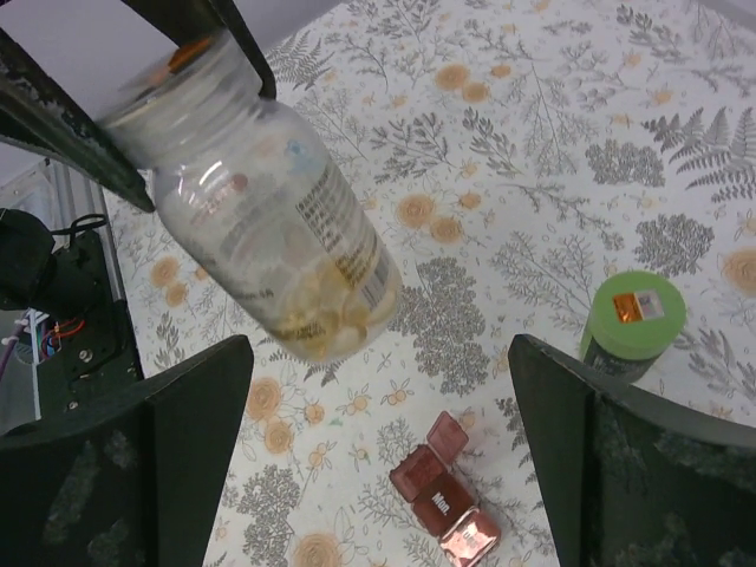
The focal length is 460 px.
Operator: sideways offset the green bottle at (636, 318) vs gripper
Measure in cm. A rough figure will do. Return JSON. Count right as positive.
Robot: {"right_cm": 15}
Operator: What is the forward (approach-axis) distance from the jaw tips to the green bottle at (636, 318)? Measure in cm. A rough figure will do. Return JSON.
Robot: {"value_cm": 8}
